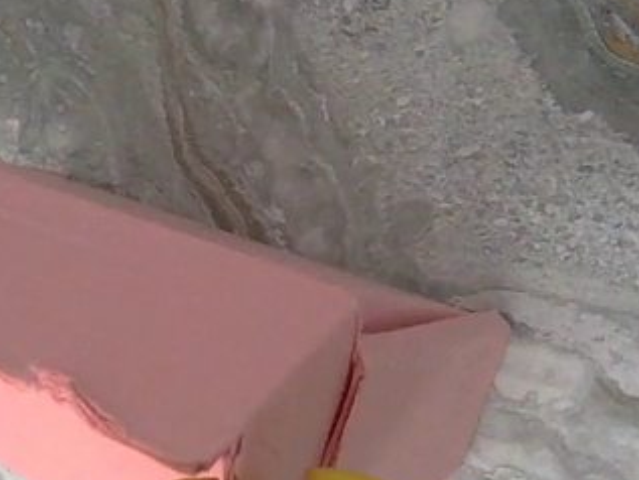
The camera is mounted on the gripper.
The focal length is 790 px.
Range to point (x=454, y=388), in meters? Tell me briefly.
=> In this image, the depth of point (x=454, y=388) is roughly 0.173 meters.
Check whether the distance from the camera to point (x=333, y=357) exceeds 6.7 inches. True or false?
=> false
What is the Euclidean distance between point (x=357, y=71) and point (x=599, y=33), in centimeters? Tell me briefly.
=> Measured in 3D, the distance from point (x=357, y=71) to point (x=599, y=33) is 6.3 centimeters.
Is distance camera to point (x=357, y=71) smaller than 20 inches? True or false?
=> true
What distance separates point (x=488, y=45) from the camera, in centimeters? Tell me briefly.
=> The estimated depth of point (x=488, y=45) from the camera is 20.9 centimeters.
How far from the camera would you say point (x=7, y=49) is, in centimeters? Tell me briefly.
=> In this image, the depth of point (x=7, y=49) is roughly 27.9 centimeters.
